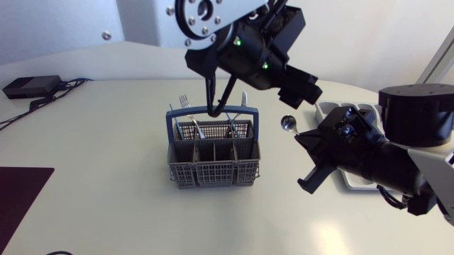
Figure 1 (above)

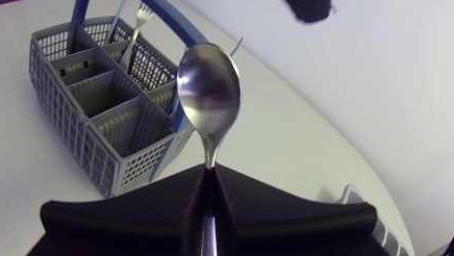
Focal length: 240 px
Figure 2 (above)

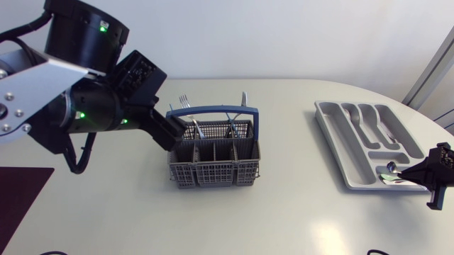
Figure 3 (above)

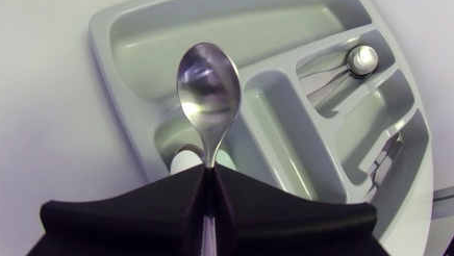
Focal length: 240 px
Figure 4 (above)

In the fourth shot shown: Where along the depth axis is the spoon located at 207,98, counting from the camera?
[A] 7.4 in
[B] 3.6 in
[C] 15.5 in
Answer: [B]
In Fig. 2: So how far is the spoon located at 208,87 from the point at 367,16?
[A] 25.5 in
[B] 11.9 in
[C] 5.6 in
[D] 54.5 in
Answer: [A]
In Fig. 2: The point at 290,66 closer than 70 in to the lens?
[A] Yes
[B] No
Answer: [A]
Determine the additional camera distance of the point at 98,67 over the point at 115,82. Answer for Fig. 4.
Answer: 1.1 in
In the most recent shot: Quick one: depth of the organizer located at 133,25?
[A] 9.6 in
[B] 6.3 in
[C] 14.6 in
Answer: [B]
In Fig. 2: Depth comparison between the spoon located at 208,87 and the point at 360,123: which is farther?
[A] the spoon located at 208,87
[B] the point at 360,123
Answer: [B]
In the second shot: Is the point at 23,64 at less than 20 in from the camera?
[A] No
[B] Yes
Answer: [B]
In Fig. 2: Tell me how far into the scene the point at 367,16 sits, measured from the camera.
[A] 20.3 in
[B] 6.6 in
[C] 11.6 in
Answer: [A]
